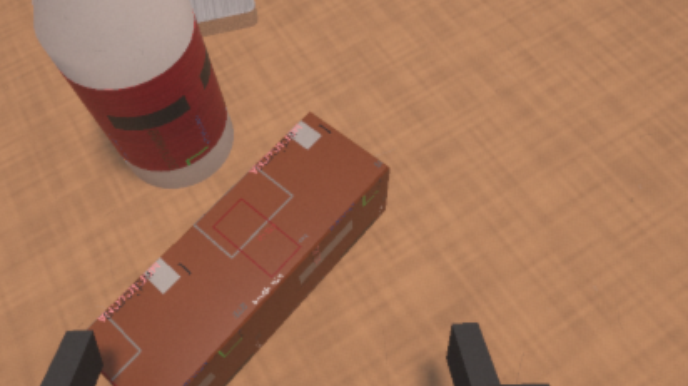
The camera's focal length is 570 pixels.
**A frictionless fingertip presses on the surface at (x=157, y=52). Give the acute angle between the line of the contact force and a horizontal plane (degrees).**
2 deg.

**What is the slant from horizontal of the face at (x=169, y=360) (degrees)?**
0 deg.

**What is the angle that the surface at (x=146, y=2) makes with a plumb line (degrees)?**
26 deg.

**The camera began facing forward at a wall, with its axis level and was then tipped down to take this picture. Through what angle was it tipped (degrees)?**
63 deg.

